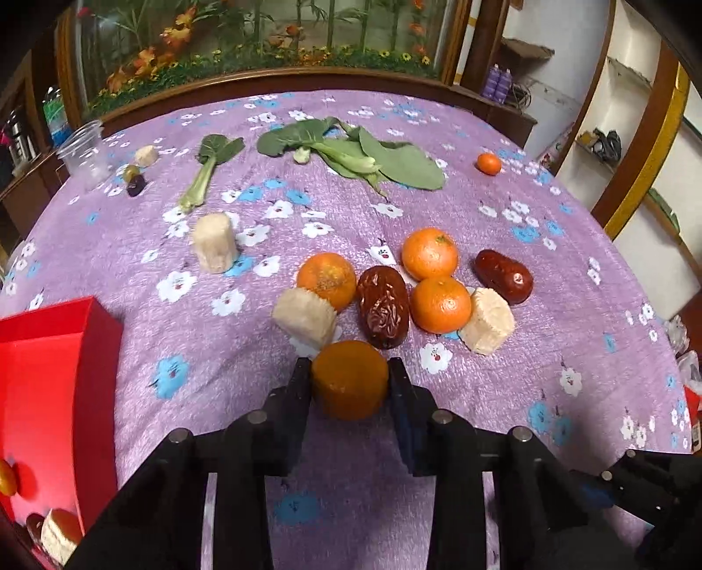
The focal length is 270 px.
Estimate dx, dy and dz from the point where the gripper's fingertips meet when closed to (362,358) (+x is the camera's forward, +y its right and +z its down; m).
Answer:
(-0.022, 0.006, -0.009)

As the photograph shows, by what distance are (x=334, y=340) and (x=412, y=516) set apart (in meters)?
0.10

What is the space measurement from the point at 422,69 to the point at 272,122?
3.757 ft

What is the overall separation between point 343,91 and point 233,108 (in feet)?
0.78

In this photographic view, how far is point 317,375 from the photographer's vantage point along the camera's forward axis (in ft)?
0.35

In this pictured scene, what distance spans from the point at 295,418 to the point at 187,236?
0.16 metres

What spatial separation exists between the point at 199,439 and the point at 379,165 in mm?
243

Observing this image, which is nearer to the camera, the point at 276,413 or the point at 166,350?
the point at 276,413

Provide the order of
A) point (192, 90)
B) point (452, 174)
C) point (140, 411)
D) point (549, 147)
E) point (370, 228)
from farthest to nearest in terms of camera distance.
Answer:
point (549, 147), point (192, 90), point (452, 174), point (370, 228), point (140, 411)

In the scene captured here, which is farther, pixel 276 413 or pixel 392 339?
pixel 392 339

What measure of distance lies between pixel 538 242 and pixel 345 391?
24.9cm

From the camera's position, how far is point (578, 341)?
0.521ft

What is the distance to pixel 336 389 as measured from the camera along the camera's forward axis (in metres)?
0.10

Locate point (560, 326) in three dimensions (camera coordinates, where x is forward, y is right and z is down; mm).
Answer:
(165, 167, 25)

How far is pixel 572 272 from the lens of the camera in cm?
20.7

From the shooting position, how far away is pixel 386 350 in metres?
0.14

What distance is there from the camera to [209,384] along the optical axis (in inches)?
4.67

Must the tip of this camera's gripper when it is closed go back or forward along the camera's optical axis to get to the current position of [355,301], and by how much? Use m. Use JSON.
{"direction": "forward", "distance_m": 0.025}

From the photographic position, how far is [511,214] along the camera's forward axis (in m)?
0.25

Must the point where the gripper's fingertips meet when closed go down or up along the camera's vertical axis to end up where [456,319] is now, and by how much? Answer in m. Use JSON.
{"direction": "up", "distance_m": 0.022}

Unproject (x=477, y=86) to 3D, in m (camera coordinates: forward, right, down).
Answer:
(1.012, 0.692, -1.135)

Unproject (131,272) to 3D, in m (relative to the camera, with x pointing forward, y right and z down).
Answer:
(0.151, -0.162, -0.017)

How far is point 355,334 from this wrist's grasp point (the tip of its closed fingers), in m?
0.02

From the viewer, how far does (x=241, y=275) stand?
159 millimetres

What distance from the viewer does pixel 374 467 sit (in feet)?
0.35

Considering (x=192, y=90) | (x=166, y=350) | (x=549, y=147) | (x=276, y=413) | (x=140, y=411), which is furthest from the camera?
(x=549, y=147)

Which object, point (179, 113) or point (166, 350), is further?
point (179, 113)
